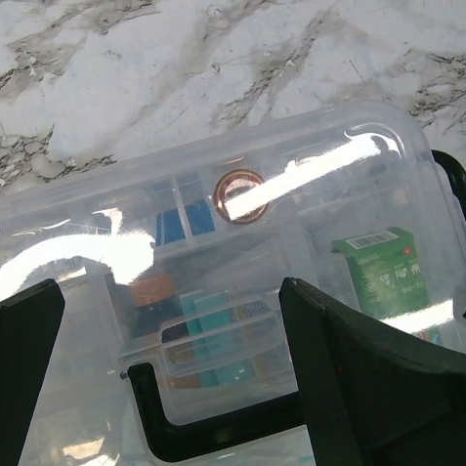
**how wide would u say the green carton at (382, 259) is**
~2.9 cm

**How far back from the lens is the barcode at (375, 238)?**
~16.3 cm

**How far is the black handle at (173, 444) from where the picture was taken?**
~15.0 cm

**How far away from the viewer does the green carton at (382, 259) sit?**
~16.3 cm

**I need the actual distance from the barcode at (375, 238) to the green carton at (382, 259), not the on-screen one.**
~0.9 cm

